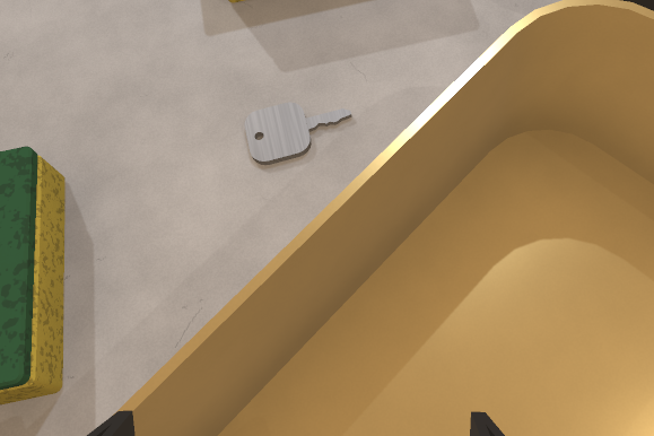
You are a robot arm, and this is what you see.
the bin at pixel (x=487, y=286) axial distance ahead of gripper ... 10.4 centimetres
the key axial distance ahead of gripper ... 15.2 centimetres
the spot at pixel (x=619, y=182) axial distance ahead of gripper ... 12.6 centimetres
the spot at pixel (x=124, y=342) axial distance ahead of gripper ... 10.4 centimetres
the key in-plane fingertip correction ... 2.2 centimetres left and 4.4 centimetres up
